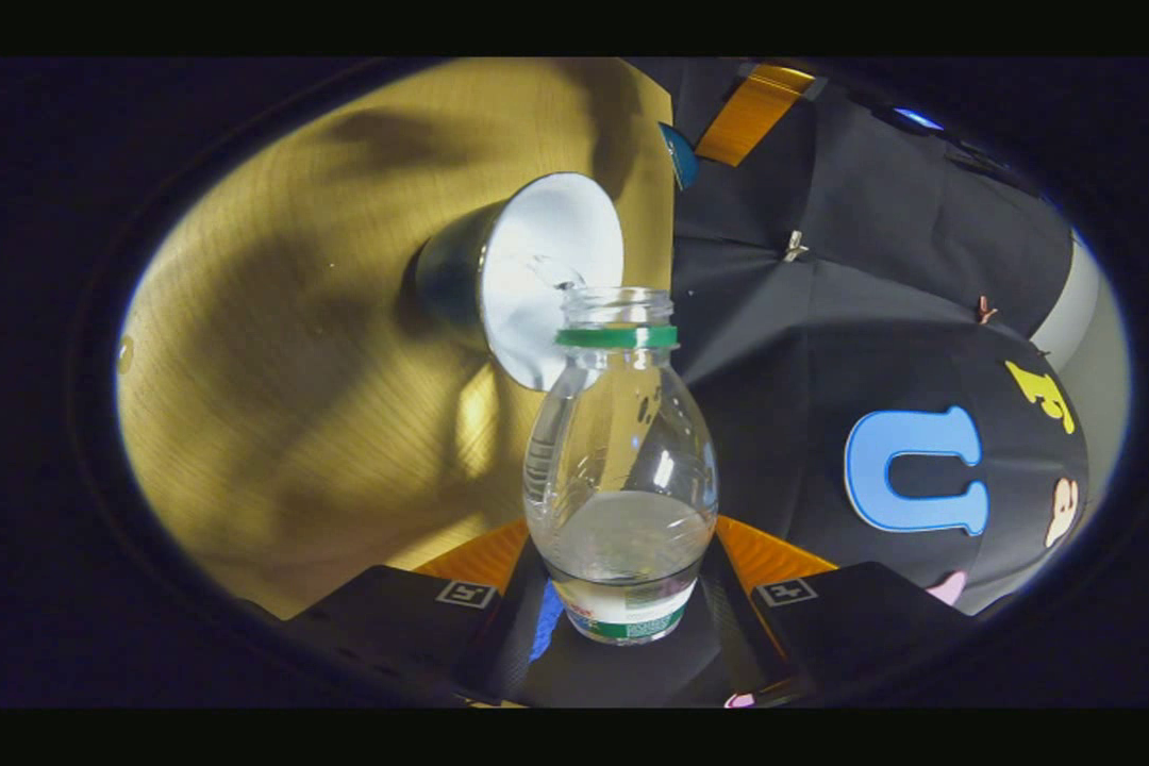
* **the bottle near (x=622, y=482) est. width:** 5.8 centimeters.
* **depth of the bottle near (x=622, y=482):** 9.4 centimeters.
